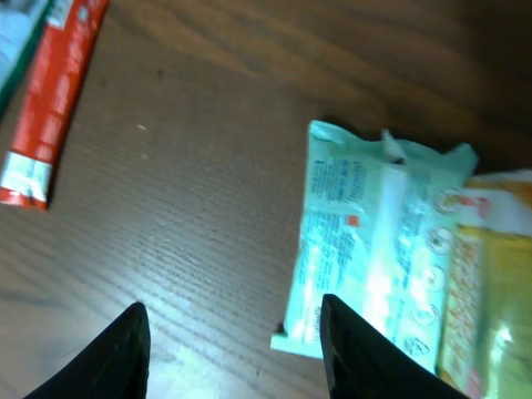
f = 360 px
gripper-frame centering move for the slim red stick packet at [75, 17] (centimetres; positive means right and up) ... [-9.4, 8.1]
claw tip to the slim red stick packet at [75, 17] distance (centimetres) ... 21.4
